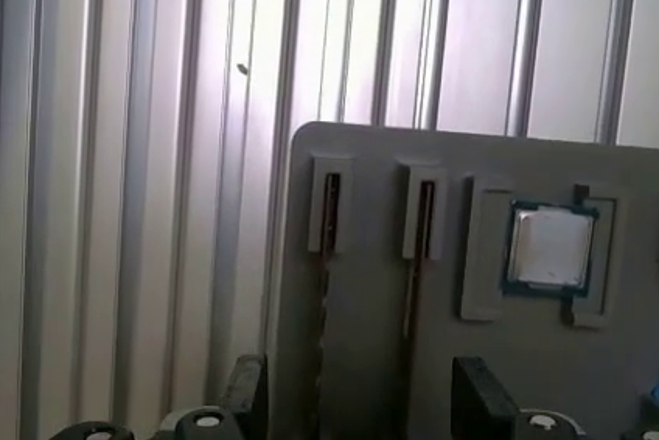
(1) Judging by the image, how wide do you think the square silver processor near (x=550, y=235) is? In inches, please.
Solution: 1.3 in
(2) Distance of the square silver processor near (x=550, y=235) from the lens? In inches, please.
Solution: 9.6 in
